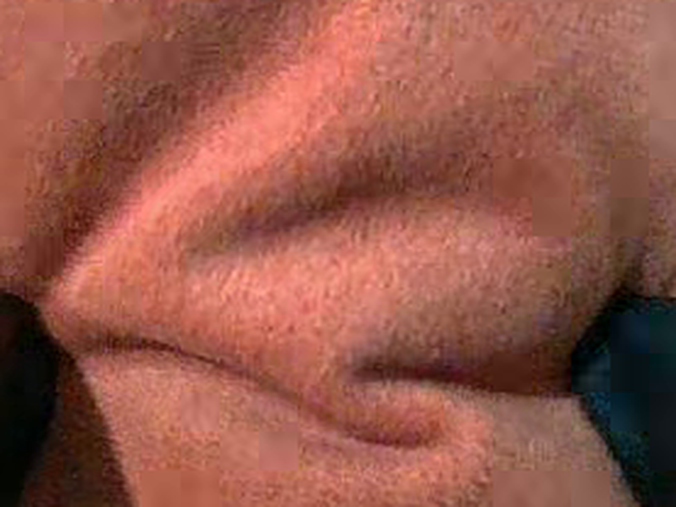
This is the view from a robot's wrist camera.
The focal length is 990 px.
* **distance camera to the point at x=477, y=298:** 0.087m
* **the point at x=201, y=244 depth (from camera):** 0.086m
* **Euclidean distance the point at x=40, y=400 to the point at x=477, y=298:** 0.043m
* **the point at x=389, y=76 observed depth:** 0.081m
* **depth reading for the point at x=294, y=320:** 0.084m
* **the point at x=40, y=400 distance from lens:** 0.093m
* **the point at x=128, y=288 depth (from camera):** 0.089m
